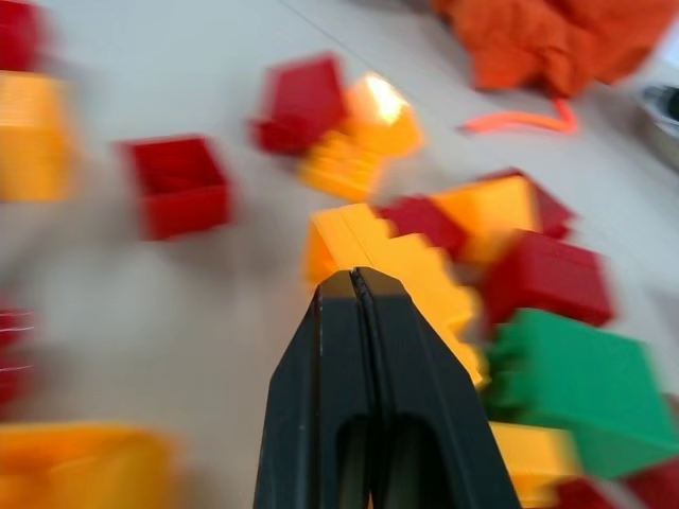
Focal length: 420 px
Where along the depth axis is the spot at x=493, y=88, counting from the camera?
About 31.0 centimetres.
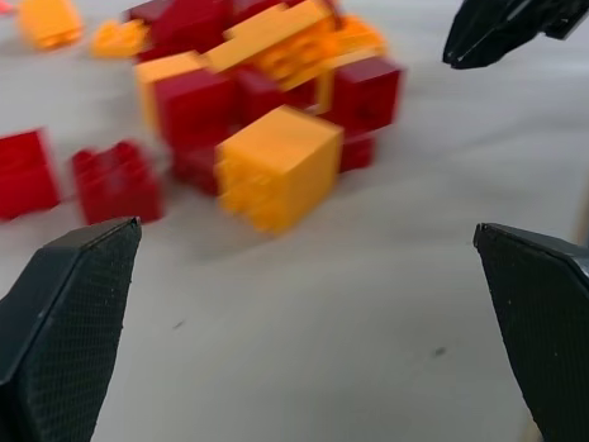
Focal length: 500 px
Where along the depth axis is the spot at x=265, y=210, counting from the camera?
About 19.7 centimetres.
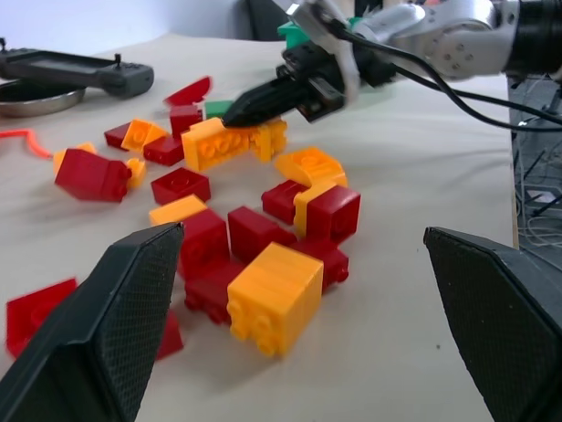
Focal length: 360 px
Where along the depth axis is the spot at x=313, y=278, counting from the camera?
About 17.3 centimetres.
